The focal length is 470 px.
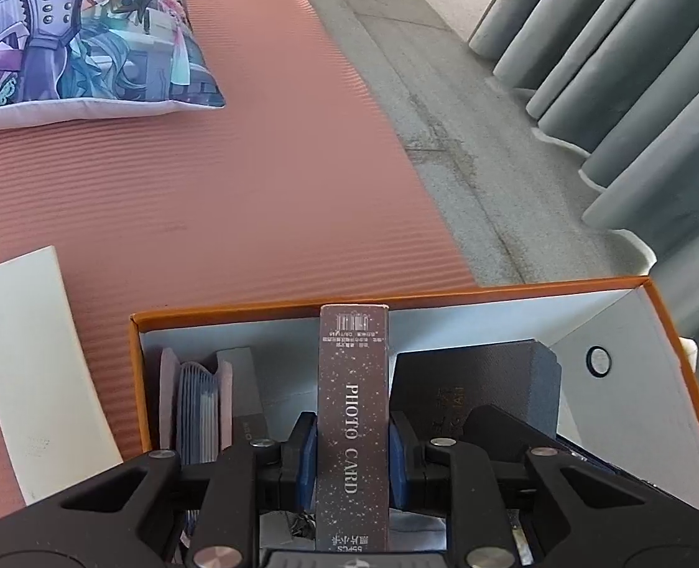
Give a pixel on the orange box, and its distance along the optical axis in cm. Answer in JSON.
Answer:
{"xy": [689, 396], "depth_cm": 23.0}

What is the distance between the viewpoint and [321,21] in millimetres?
535

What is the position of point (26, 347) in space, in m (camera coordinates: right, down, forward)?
(-0.175, 0.032, 0.205)

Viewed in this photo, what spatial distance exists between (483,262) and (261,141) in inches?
8.66

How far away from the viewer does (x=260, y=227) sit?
0.332m

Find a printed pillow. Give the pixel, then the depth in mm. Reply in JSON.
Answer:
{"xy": [37, 28], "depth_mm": 237}

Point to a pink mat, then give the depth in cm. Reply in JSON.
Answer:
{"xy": [167, 196], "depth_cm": 32.0}

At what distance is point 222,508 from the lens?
7.2 centimetres

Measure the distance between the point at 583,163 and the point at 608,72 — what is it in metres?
0.136

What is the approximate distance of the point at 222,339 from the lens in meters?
0.173

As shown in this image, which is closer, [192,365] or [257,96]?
[192,365]

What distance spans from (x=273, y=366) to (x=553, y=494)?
147mm

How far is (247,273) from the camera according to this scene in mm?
309

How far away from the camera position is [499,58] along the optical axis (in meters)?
0.613

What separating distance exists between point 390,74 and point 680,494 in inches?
20.62

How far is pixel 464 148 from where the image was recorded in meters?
0.488

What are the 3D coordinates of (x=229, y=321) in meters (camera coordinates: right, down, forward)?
(-0.043, 0.013, 0.163)

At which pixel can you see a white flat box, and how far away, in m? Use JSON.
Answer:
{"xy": [37, 371], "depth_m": 0.201}

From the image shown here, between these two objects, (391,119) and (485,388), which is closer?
(485,388)

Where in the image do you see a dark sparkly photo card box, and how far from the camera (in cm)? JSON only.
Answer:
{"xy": [354, 396], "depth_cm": 14.2}

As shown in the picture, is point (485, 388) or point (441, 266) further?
point (441, 266)

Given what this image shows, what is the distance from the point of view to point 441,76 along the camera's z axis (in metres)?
0.570
